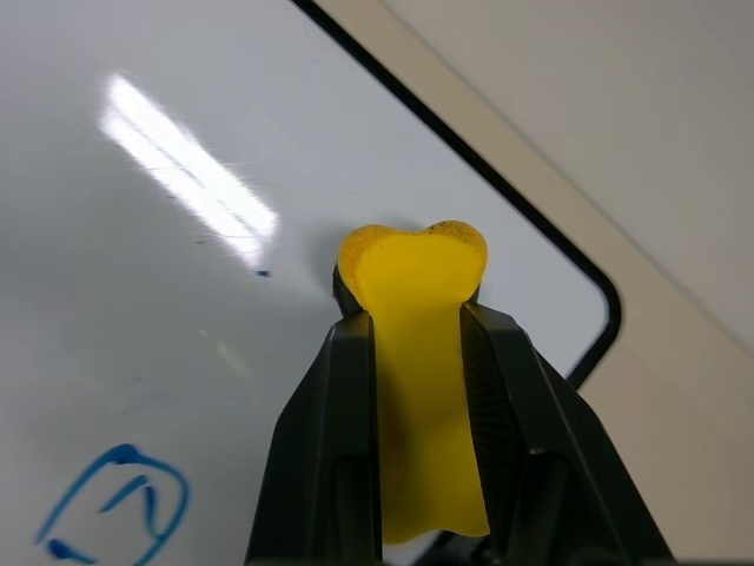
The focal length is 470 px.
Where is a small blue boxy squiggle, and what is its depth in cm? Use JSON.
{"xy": [112, 502], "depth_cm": 11.7}
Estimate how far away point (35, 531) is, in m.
0.113
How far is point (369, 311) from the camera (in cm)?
10.0
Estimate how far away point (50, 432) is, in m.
0.116
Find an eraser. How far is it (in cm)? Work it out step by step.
Pixel: (412, 354)
Edges: (412, 232), (430, 530)
Size in pixels = √((430 - 412)² + (530 - 232)²) = 299 px
Actual size ≈ 6.3 cm
Depth = focal length × actual size / size in pixels = 470 × 6.3 / 299 = 9.9 cm
